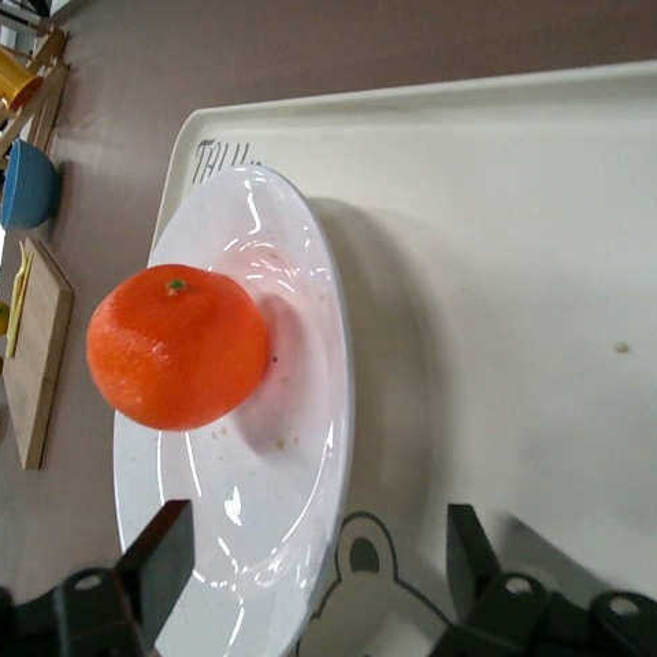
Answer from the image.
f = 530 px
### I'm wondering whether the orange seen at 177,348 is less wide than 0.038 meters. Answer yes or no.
No.

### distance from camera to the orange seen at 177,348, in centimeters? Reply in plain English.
In this image, the depth of the orange seen at 177,348 is roughly 20.1 centimeters.

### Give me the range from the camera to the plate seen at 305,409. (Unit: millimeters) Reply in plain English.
The camera is separated from the plate seen at 305,409 by 219 millimeters.

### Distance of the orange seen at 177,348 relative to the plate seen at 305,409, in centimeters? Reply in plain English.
A straight line from the plate seen at 305,409 to the orange seen at 177,348 would be 5.7 centimeters long.

